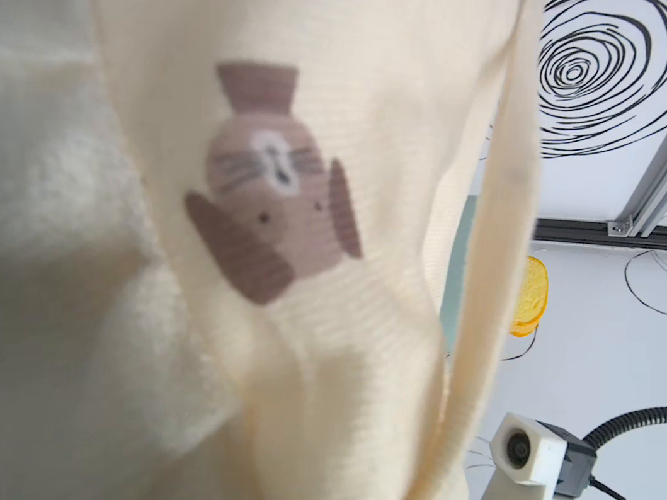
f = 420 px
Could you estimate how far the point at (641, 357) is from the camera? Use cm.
70.1 cm
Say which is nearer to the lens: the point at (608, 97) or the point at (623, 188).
The point at (608, 97)
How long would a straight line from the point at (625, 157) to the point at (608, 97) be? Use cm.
12.7 cm
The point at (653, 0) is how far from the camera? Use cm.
49.8 cm
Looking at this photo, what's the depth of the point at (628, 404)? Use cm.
66.7 cm
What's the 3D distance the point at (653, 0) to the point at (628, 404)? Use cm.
52.7 cm
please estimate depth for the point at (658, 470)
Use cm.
60.9 cm
